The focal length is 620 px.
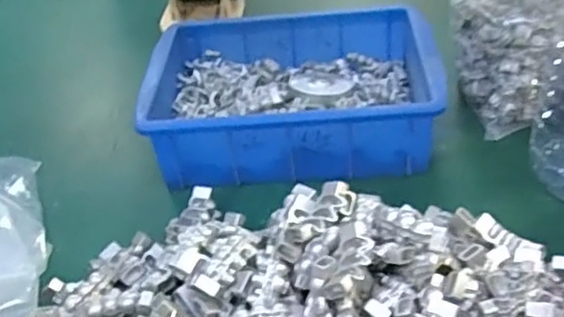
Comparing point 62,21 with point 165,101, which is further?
point 62,21

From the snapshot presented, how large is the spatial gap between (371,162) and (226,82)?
165mm

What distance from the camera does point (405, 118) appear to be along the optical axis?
0.473 m

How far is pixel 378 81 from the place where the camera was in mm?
581

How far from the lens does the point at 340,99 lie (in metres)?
0.549

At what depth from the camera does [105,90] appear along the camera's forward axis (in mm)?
740

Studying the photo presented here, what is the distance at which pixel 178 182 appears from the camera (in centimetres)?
52.4

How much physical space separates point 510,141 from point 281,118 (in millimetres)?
199

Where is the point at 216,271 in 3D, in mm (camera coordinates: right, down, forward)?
(-38, 65, 360)

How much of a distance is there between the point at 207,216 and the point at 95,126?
0.258 meters

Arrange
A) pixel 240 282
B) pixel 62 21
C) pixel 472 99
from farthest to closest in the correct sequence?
pixel 62 21 > pixel 472 99 > pixel 240 282

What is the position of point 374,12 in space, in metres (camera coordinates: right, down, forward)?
(0.089, -0.140, 0.598)

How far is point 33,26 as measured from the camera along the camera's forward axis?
85.1 centimetres

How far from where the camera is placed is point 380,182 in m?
0.518

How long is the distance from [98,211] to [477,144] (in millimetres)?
336

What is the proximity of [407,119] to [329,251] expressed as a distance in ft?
0.503

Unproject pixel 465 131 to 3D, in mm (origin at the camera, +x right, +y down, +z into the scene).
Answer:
(164, -24, 555)

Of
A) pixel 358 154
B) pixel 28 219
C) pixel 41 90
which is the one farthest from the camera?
pixel 41 90

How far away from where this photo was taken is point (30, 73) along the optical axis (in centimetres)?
76.1

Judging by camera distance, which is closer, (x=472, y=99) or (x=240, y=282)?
(x=240, y=282)

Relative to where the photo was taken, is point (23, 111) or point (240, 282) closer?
point (240, 282)

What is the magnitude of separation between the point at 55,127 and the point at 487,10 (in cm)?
44.5

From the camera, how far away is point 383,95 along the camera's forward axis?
0.566 m
